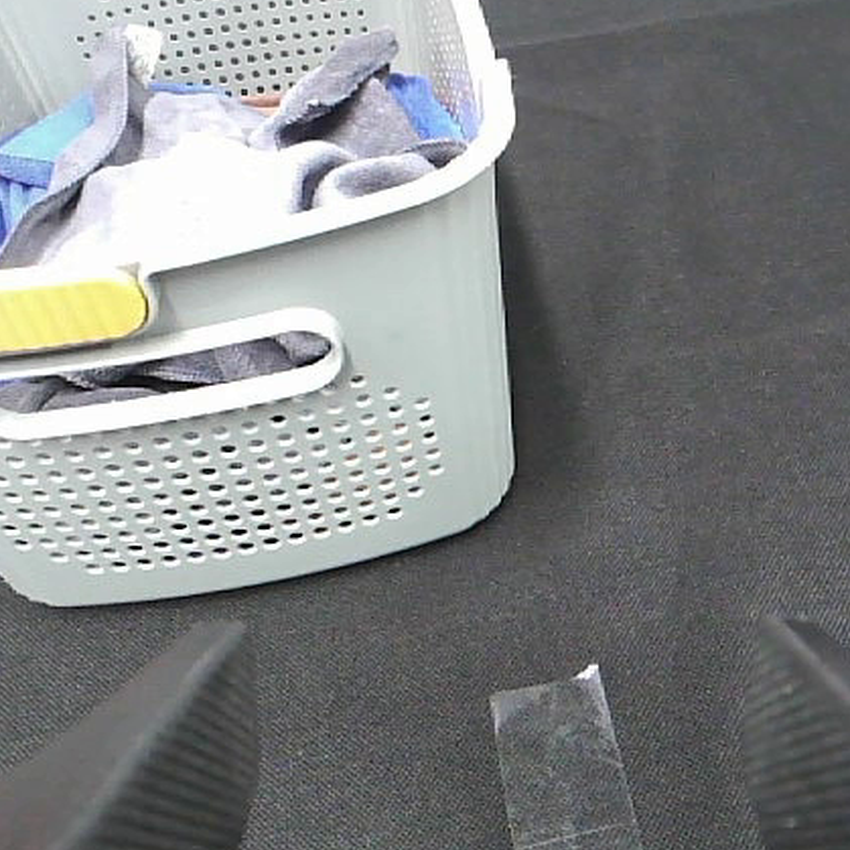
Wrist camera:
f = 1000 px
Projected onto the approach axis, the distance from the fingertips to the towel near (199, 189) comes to thirteen inches.
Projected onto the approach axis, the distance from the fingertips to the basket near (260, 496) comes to ten inches.
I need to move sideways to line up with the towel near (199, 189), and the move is five inches left.
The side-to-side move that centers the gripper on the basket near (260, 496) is three inches left.
